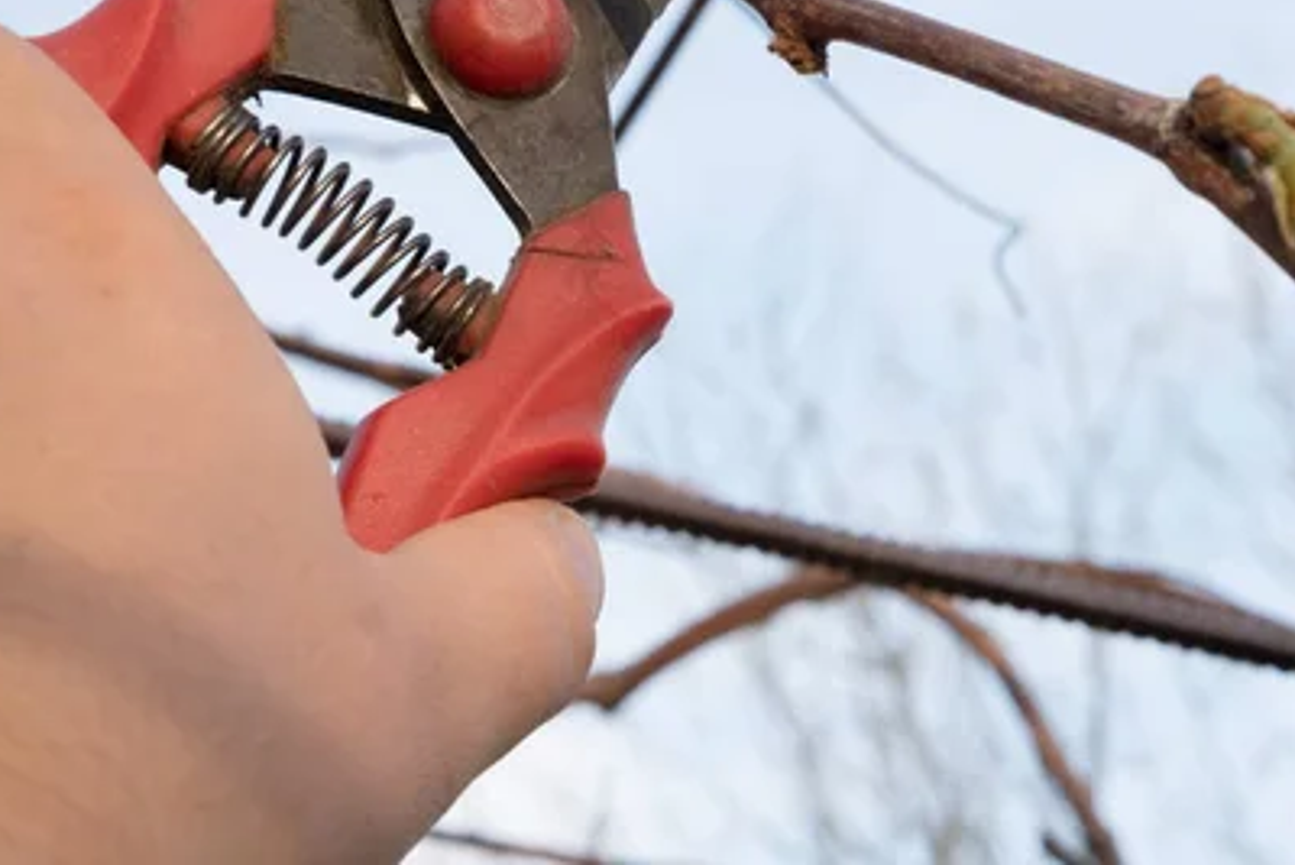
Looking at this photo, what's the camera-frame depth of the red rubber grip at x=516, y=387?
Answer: roughly 0.510m
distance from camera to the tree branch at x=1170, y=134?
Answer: roughly 0.505m
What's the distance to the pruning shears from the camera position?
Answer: roughly 0.541m
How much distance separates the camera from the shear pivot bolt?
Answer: roughly 0.540m
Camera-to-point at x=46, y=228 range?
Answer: roughly 0.469m
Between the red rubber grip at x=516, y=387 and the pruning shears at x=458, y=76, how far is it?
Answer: roughly 0.049m
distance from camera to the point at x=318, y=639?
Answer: roughly 0.468m
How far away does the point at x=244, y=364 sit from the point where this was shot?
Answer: roughly 0.473m
